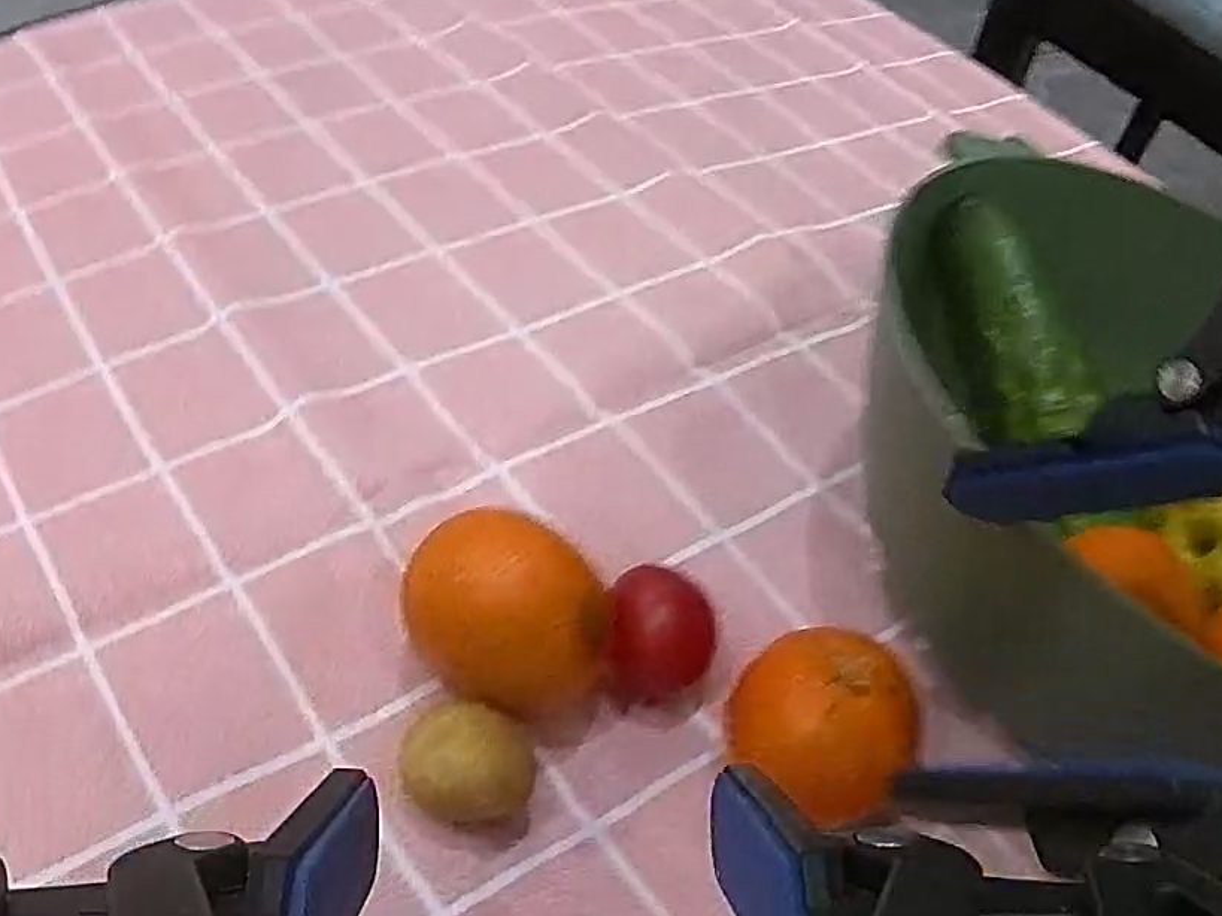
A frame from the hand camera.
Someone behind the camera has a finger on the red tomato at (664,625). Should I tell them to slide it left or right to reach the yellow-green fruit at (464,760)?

left

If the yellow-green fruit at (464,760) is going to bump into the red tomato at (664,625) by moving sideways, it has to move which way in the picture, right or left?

right

